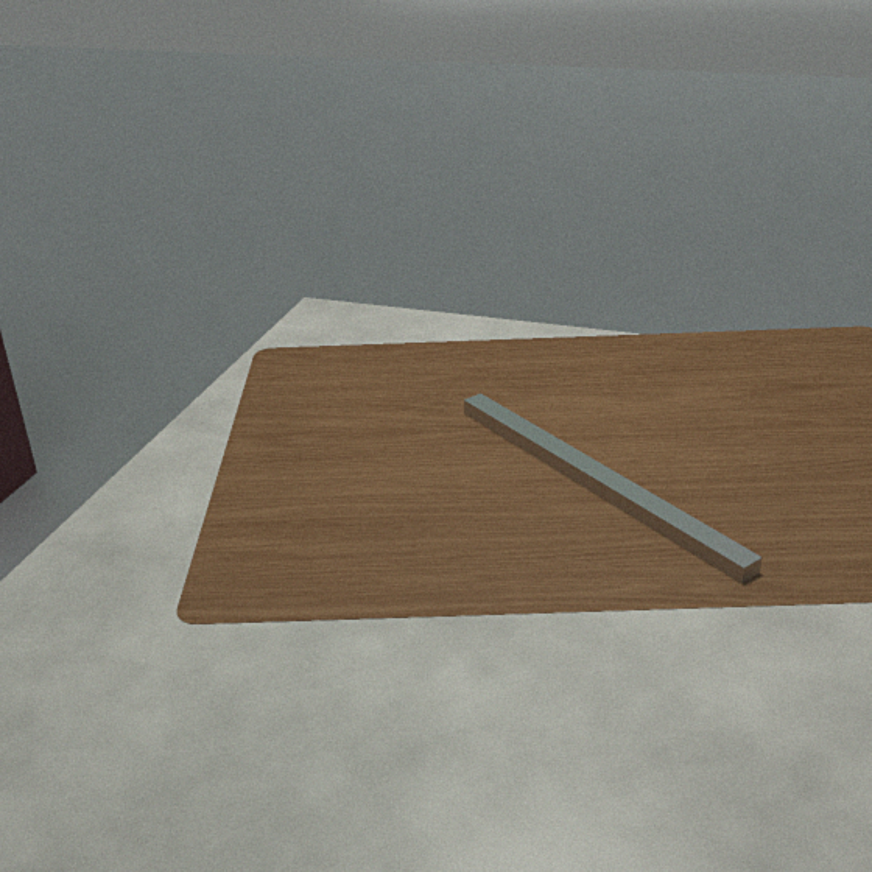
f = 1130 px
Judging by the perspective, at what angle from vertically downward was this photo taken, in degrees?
59
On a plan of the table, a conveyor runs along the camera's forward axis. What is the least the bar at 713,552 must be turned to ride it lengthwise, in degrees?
35
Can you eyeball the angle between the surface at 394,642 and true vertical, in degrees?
90
